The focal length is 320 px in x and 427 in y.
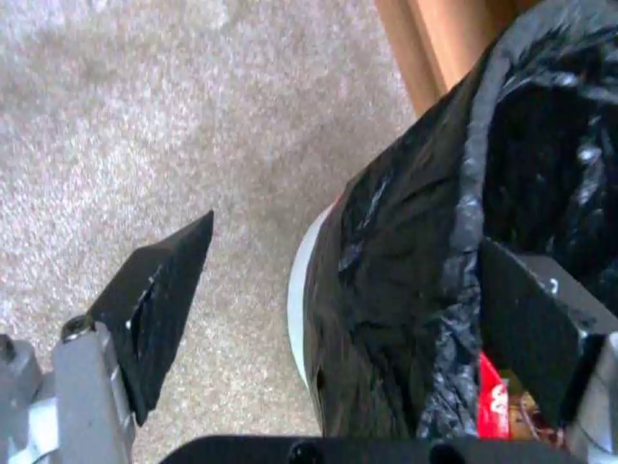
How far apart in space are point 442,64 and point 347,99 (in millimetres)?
144

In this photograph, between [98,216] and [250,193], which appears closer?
[98,216]

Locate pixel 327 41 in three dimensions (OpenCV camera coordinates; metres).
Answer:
(0.028, -0.202, 0.447)

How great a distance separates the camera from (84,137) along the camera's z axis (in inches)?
10.90

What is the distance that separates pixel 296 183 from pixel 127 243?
196mm

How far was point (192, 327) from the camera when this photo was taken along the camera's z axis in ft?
1.05

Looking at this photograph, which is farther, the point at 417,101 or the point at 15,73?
the point at 417,101

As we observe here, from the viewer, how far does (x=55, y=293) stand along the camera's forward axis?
25.9 cm

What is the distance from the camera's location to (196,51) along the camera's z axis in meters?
0.34

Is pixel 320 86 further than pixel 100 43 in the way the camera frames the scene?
Yes

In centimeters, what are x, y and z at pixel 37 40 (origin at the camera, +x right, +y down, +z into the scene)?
(-22.8, -12.0, 26.3)

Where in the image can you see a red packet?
(492, 399)

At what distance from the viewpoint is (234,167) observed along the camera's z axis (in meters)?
0.35

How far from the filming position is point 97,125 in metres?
0.28

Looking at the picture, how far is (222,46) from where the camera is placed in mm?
356

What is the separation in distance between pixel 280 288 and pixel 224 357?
85 mm

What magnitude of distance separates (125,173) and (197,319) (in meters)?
0.13

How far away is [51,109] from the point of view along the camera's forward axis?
0.869ft
